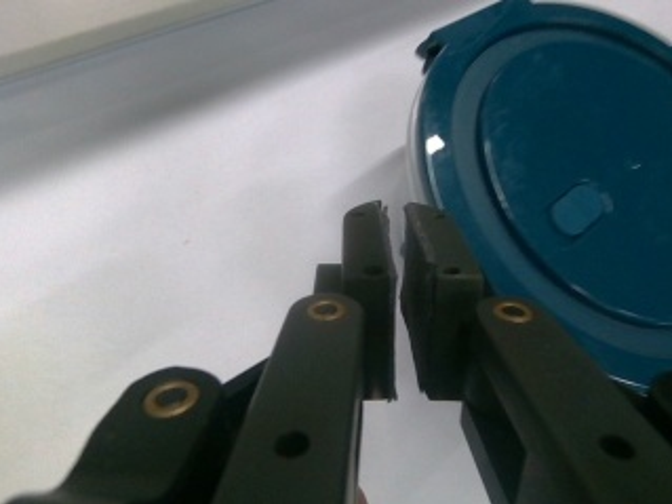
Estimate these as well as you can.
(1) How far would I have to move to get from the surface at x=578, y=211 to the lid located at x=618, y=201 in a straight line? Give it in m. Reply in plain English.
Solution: The lid located at x=618, y=201 lies at a distance from the surface at x=578, y=211 of about 0.017 m.
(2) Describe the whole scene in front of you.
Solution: My dark gripper reaches in from the bottom of the view, with its two fingertips close together. To the right is a round container with a blue-teal lid, partly cut off by the edge of the picture. It rests on a plain white surface, with a shadowed band and a pale edge toward the upper left.
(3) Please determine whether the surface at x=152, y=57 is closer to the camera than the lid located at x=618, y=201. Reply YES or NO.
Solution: NO.
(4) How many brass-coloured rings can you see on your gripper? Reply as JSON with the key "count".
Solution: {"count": 3}
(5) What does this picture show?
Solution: It shows my dark gripper beside a round, blue-lidded container on a white surface.
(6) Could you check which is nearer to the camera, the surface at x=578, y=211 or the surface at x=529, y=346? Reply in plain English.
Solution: Weighing the surface at x=578, y=211 against the surface at x=529, y=346 for camera distance, the nearer is the surface at x=529, y=346.
